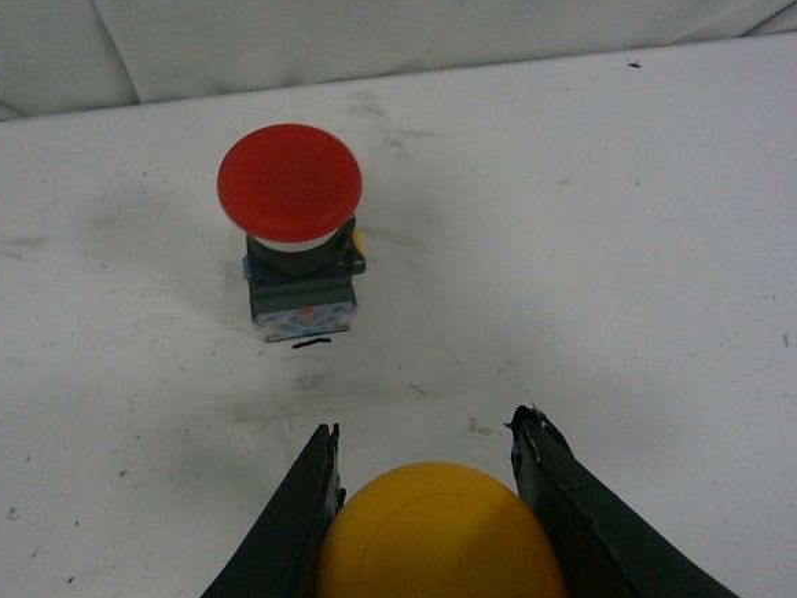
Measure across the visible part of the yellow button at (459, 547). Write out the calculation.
True size ~ 3.2 cm
Edge pixels: (323, 547), (550, 547)
Size in pixels = 550 - 323 = 227 px
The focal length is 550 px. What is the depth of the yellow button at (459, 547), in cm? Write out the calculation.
Distance from the camera = focal length * true size / size in pixels = 550 * 3.2 / 227 = 7.8 cm
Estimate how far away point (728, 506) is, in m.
0.186
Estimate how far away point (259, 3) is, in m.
0.207
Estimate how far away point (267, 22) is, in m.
0.217
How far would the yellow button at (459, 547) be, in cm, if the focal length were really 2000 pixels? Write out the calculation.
Distance from the camera = focal length * true size / size in pixels = 2000 * 3.2 / 227 = 28.2 cm
